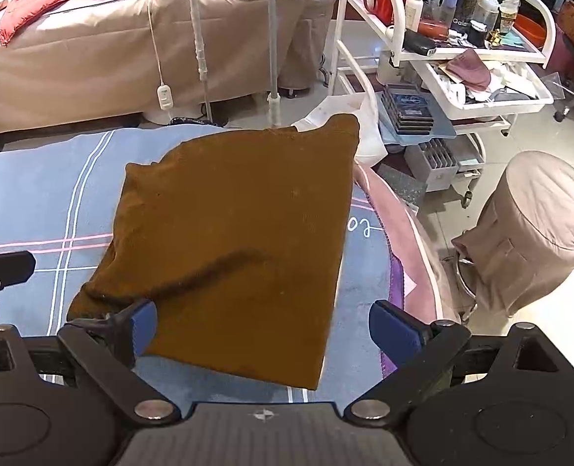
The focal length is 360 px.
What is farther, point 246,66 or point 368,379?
point 246,66

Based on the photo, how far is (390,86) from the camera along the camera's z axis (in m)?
0.735

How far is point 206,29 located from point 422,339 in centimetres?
110.7

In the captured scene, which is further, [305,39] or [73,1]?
[305,39]

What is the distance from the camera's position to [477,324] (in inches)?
33.60

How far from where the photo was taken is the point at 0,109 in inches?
40.04

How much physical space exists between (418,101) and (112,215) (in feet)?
2.094

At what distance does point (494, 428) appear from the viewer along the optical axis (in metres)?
0.047

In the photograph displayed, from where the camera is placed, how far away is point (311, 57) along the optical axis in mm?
1232

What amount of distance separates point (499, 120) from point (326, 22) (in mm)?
692

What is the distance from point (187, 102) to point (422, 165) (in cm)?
84.5

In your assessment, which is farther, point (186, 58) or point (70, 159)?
point (186, 58)

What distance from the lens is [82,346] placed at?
0.070 meters

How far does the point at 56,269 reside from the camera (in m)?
0.385

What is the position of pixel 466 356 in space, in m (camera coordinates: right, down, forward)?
(0.044, 0.031, 0.077)

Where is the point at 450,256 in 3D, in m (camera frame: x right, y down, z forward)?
(0.481, 0.074, 0.985)

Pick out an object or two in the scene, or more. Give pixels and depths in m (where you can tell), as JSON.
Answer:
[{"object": "covered round stool", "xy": [545, 226], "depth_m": 0.562}, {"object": "blue striped sheet", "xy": [17, 207], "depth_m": 0.425}, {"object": "brown garment", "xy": [234, 226]}, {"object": "beige massage bed", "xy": [105, 54], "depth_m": 0.961}, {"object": "white trolley", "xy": [451, 54], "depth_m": 0.564}]

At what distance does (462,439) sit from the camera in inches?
1.82
